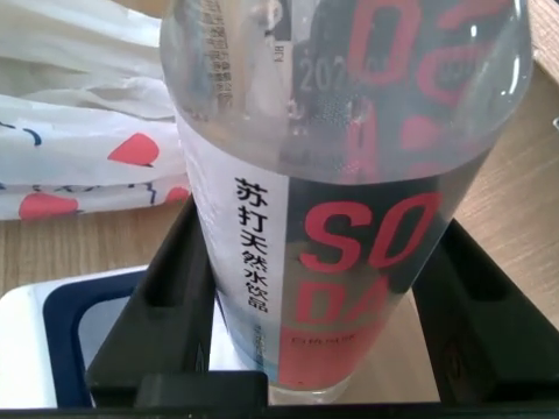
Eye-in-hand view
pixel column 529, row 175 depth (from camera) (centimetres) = 33
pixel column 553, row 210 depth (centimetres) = 31
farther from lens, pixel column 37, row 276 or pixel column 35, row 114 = pixel column 37, row 276
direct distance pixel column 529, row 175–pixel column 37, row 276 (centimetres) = 37
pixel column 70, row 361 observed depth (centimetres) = 14
